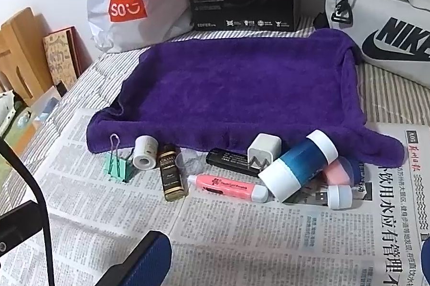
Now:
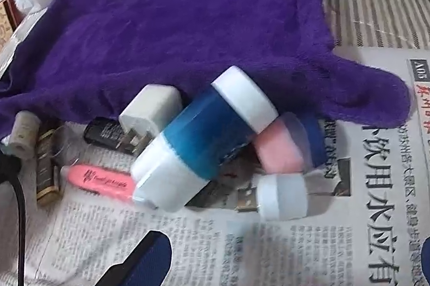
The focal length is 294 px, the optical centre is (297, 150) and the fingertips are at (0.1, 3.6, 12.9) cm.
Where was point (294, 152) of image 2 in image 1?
[345, 175]
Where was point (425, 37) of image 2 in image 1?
[418, 116]
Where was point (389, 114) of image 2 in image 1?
[392, 160]
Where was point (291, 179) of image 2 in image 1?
[345, 188]
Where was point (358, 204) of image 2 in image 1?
[375, 204]
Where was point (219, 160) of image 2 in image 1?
[308, 178]
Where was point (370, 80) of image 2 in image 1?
[383, 142]
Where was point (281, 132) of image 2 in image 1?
[338, 165]
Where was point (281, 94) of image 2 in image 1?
[337, 147]
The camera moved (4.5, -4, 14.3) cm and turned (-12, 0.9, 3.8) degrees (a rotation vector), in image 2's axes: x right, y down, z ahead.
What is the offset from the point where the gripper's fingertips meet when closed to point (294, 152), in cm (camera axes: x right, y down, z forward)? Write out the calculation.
Same point in image 1: (345, 175)
Lens distortion: small
With the camera's turn undone = (345, 175) rotated by (12, -0.9, -3.8) degrees = (340, 110)
Parallax in x = 340 - 294 = 46 px
Pixels from centre = 340 - 297 = 43 px
Depth = (focal length × move right - pixels from centre × move ahead) / parallax = (294 × 4.5 - 43 × 14.3) / 46 = (1323 - 614.9) / 46 = 708.1 / 46 = 15.4 cm
Right of the camera = (x - centre x) × depth / focal length = (294 - 297) × 15.4 / 294 = -0.2 cm
Down from the camera = (y - centre y) × depth / focal length = (152 - 150) × 15.4 / 294 = 0.1 cm
Offset = (right, down, depth) - fingertips = (-0.2, 0.1, 15.4) - (0.1, 3.6, 12.9) = (-0.3, -3.5, 2.5) cm
Would closing now pinch that exact spot? no
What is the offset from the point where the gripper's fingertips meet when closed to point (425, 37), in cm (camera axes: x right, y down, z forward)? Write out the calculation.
Same point in image 1: (418, 116)
Lens distortion: too large to triangulate
Estimated depth ≈ 21.7 cm
Right of the camera ≈ 10.8 cm
Down from the camera ≈ -9.4 cm
Offset = (right, down, depth) - fingertips = (10.8, -9.4, 21.7) - (0.1, 3.6, 12.9) = (10.7, -13.0, 8.8) cm
Would closing now pinch that exact spot? no
